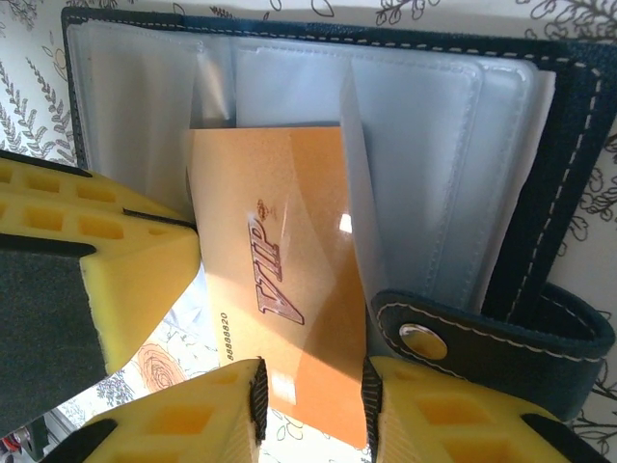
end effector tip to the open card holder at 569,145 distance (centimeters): 7
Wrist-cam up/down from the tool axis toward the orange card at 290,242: up
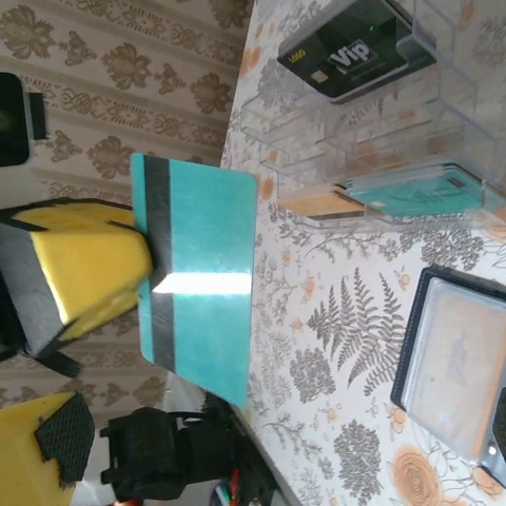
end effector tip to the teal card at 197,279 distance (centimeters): 7
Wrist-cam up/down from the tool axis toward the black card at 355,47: up
